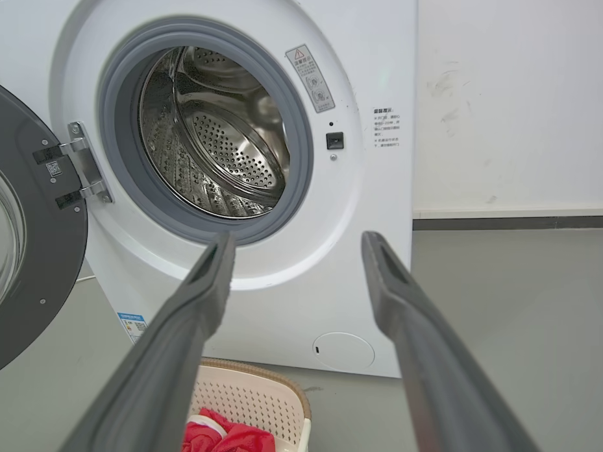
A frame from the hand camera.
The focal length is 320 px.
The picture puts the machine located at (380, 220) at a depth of forty-four centimetres.
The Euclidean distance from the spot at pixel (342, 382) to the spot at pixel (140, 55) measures sixty-six centimetres.
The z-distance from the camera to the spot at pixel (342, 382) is sixty-four centimetres.
